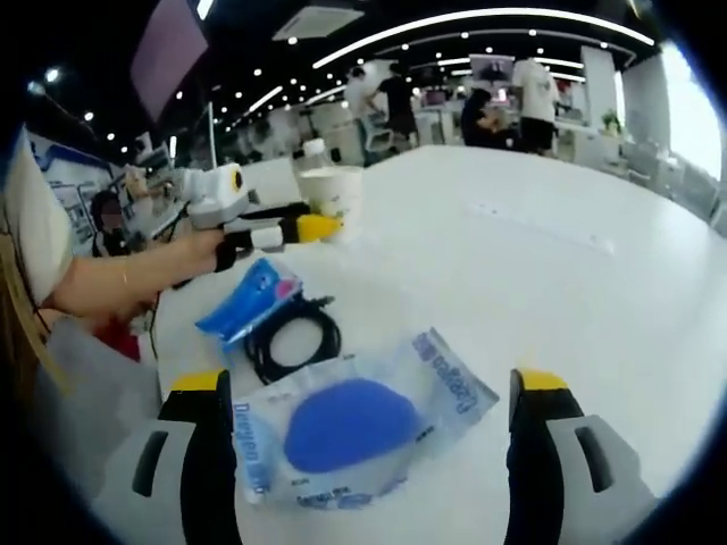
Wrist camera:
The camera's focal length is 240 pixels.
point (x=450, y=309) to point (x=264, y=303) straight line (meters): 0.219
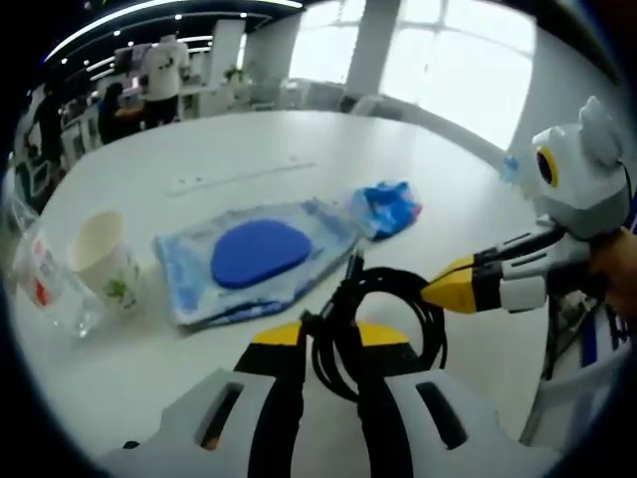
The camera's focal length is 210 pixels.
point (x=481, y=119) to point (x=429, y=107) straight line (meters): 0.615
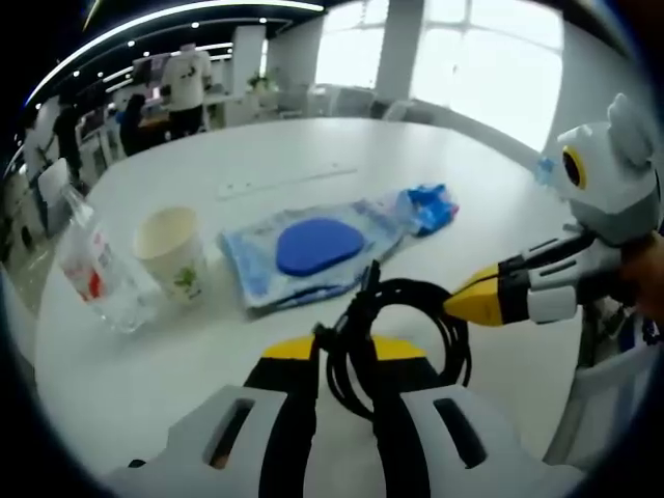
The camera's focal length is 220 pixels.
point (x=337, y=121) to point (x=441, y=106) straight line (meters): 1.806
